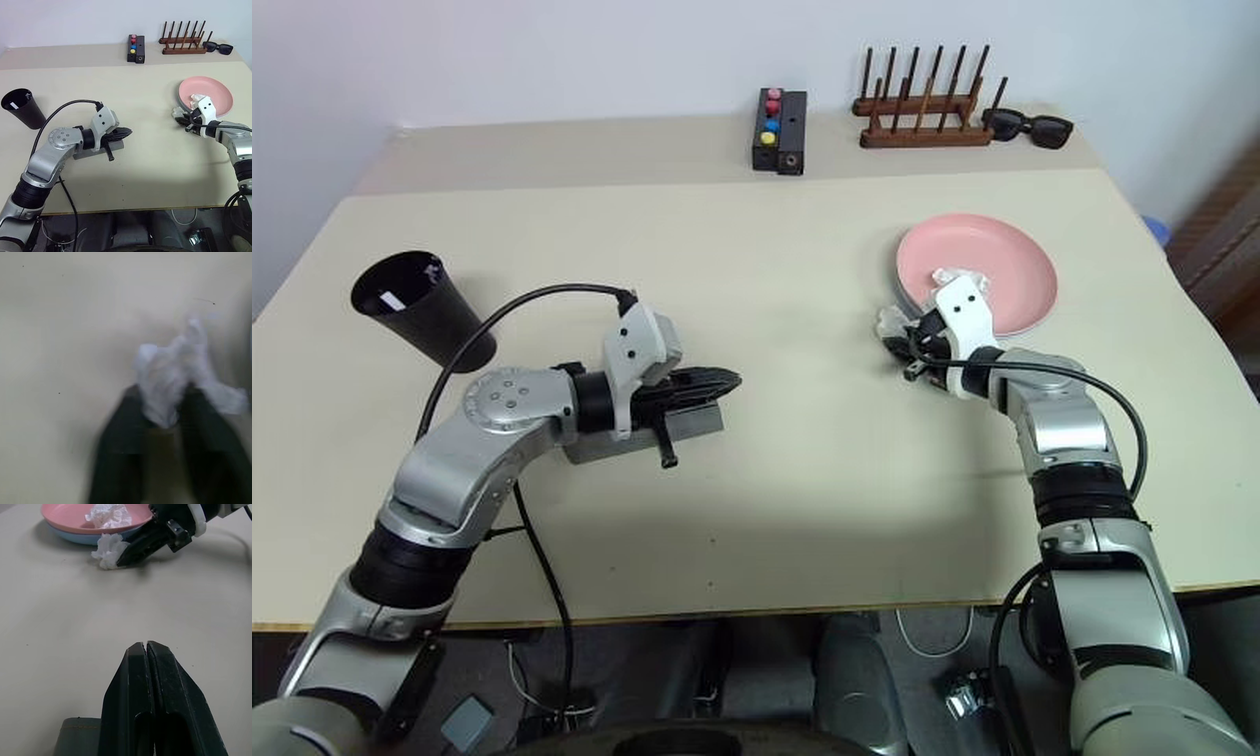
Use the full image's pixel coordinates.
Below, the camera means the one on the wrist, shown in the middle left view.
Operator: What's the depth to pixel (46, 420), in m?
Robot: About 0.102 m from the camera.
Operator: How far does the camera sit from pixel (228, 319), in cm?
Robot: That's 12.3 cm.
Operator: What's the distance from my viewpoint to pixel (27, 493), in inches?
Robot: Looks like 3.4 in.
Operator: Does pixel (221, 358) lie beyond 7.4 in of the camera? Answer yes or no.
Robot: No.
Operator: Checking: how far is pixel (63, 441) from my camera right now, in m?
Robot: Pixel (63, 441) sits about 0.096 m away.
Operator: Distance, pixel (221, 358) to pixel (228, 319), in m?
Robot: It's about 0.033 m.
